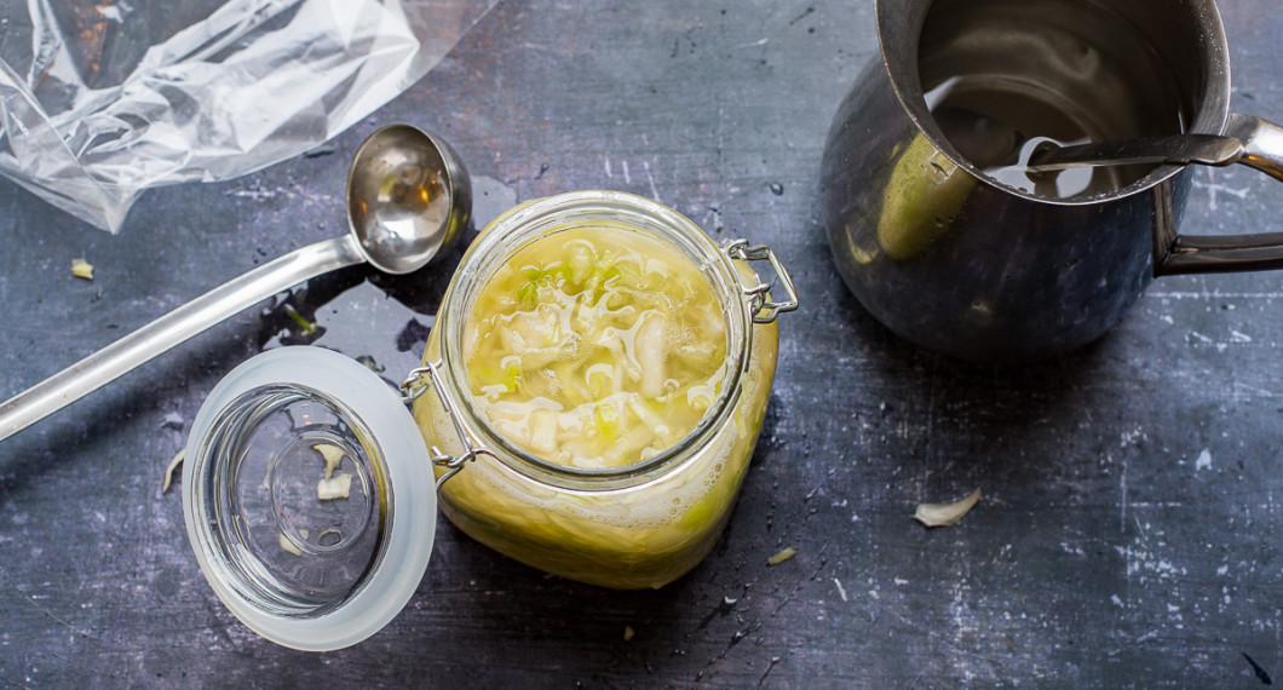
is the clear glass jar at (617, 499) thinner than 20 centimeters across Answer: Yes
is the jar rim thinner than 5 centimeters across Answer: No
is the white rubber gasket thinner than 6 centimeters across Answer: No
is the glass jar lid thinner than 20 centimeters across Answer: Yes
